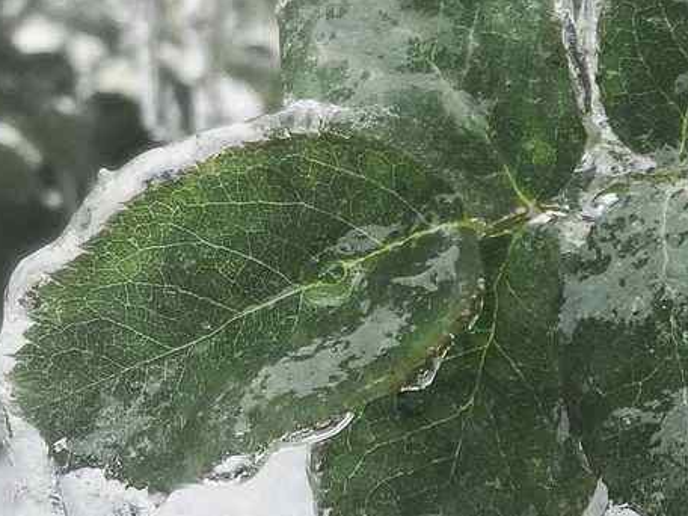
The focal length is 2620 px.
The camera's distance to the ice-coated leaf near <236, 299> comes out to 27.9 cm.
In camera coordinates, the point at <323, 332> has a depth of 28.1 cm.
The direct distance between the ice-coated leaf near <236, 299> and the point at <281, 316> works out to 0.5 cm.
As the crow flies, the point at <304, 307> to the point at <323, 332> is 0.3 cm.
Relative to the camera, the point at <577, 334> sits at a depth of 28.7 cm.
